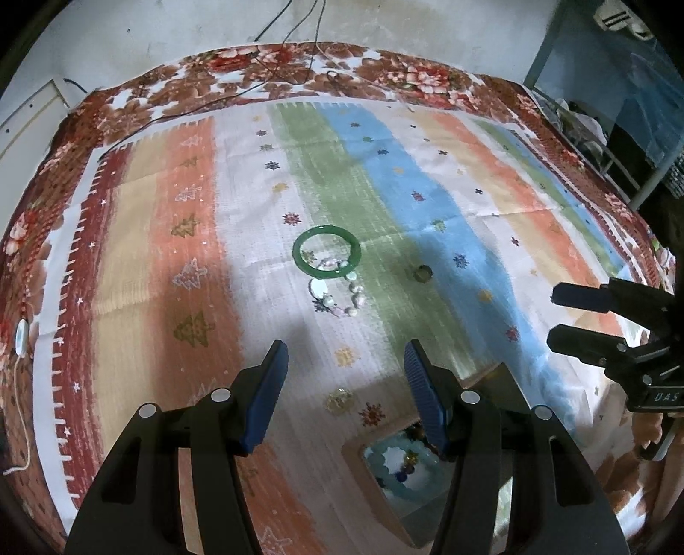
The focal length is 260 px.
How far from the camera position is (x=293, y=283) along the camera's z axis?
265mm

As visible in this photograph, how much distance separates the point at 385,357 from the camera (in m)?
0.242

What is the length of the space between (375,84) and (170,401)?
88.3 cm

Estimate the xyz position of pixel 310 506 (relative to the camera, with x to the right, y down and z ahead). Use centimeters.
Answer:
(-2.9, 18.2, 15.4)

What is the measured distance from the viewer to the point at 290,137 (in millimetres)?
405

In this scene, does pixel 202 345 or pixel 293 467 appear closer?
pixel 293 467

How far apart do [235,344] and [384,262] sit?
183 mm

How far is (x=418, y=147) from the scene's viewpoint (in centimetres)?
46.1

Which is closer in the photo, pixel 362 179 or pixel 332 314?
pixel 332 314

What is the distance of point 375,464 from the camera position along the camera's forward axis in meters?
0.184

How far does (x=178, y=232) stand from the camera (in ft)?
0.887

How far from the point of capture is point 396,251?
31.2 cm

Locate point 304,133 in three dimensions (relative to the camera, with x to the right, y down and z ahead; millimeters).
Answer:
(-76, -271, 419)

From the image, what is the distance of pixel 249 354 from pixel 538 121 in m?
1.321

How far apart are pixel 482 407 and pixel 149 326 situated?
0.916 ft

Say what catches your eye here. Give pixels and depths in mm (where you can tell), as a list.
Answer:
- cord (20, 335)
- small dark ring (423, 273)
- floral blanket (384, 72): 655 mm
- open metal box (354, 448): 192 mm
- green bangle (326, 252)

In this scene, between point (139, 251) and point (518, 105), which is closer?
point (139, 251)

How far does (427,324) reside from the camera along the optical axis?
0.269 metres
